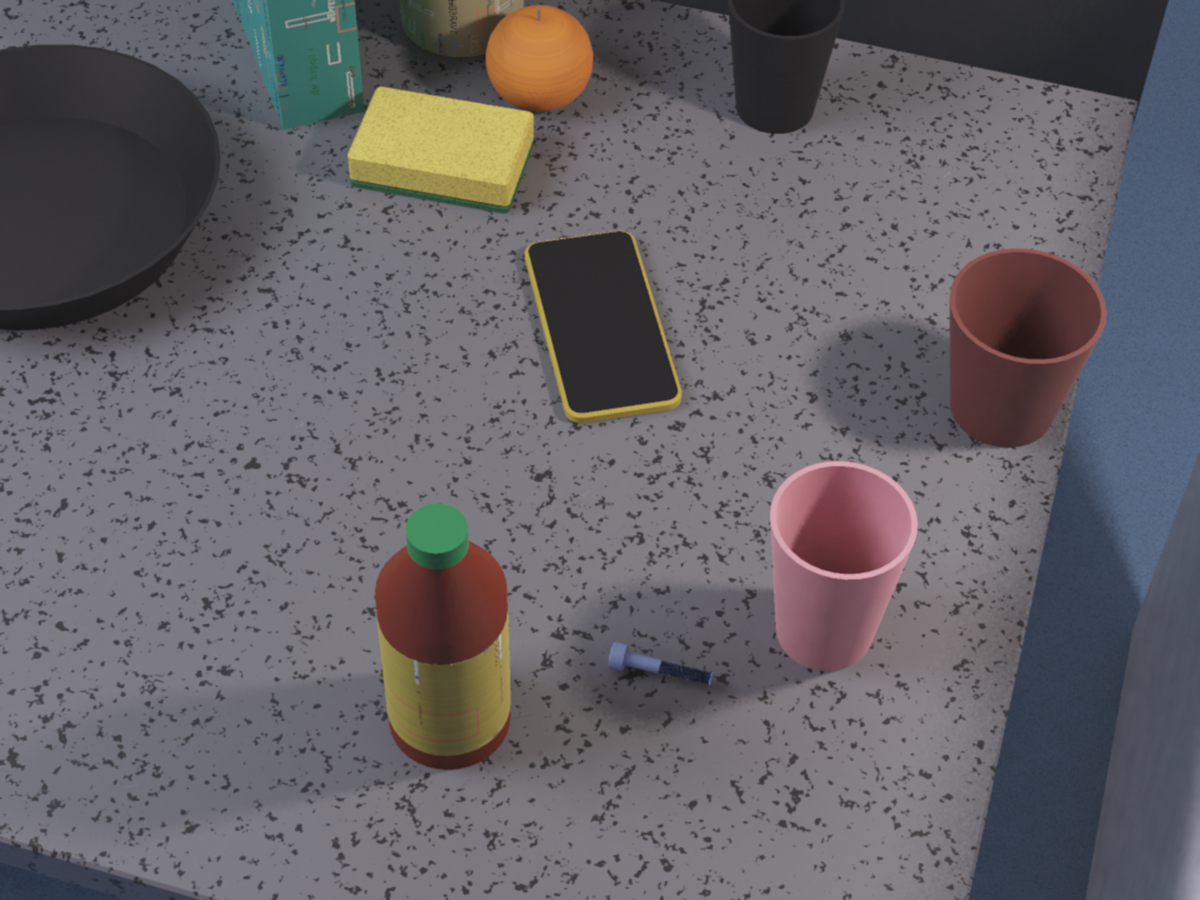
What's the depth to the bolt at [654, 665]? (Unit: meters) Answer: Approx. 1.19 metres.
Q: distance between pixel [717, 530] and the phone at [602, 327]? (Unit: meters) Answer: Approx. 0.16 metres.
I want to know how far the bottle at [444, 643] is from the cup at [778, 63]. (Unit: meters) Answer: Approx. 0.53 metres.
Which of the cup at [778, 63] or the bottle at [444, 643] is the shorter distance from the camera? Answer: The bottle.
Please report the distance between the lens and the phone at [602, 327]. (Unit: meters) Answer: Approx. 1.35 metres.
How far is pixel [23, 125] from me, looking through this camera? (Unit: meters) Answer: Approx. 1.46 metres.
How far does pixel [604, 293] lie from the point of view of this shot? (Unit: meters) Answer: Approx. 1.36 metres.
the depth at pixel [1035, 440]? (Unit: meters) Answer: Approx. 1.30 metres.
